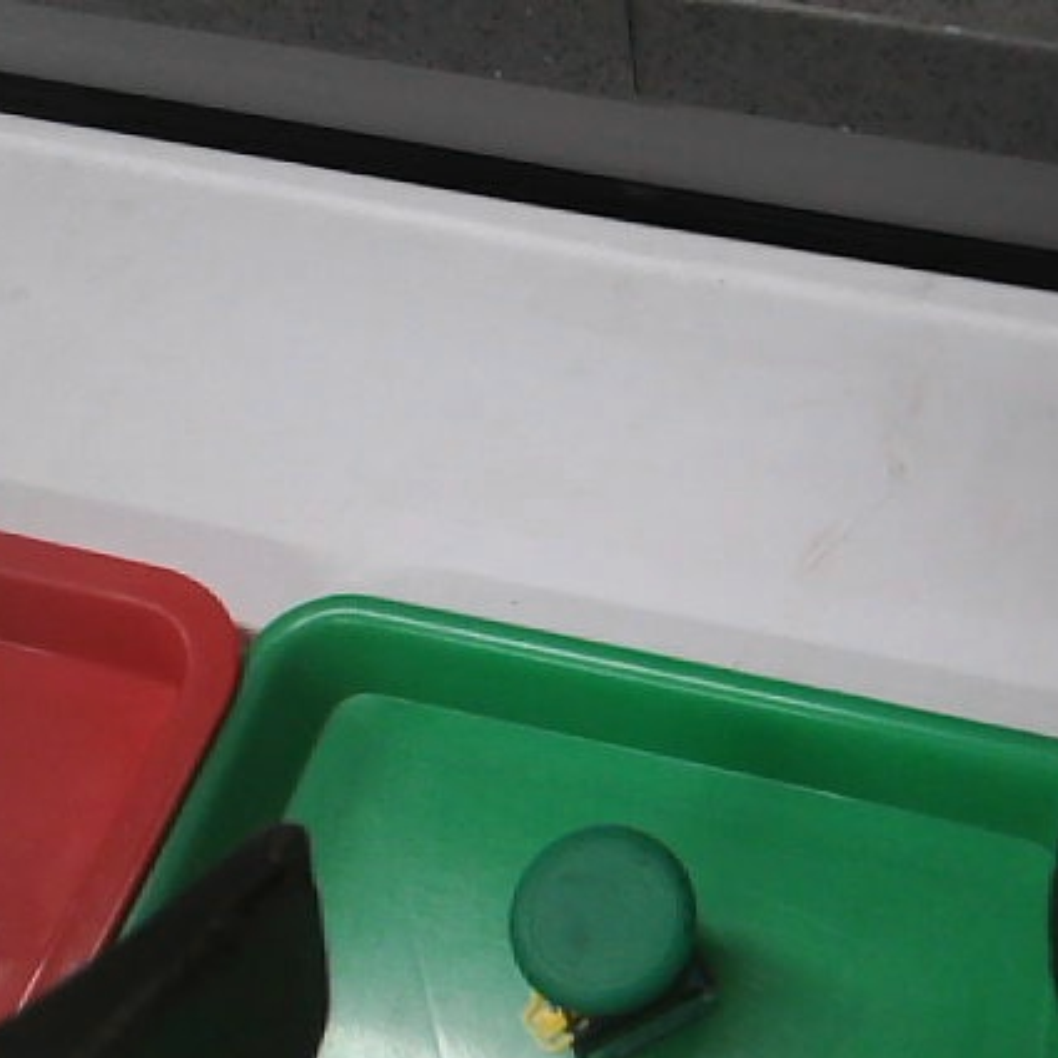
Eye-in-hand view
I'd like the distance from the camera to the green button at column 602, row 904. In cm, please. 24.4 cm
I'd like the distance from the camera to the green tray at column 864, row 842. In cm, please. 32.5 cm
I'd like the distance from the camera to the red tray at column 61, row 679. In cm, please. 36.2 cm
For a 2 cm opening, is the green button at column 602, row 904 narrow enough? no
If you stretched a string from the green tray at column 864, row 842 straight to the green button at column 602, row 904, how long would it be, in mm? 104 mm
